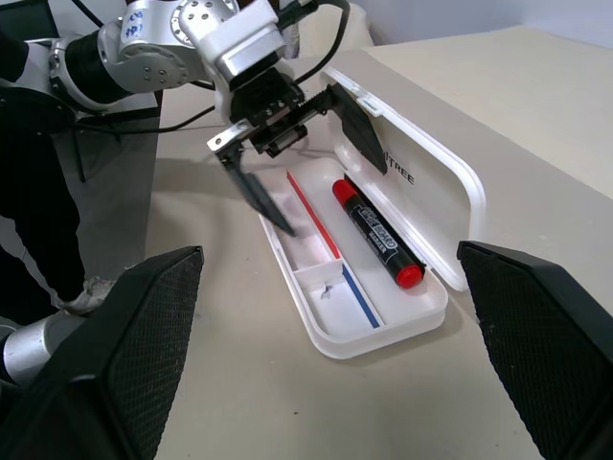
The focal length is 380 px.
Of the surface at 452,104 and the surface at 226,412, the more distant from the viewpoint is the surface at 452,104.
Of the surface at 25,47 and the surface at 196,281, the more distant from the viewpoint is the surface at 25,47.
Of the surface at 397,199 and the surface at 535,301, the more distant from the viewpoint is the surface at 397,199.
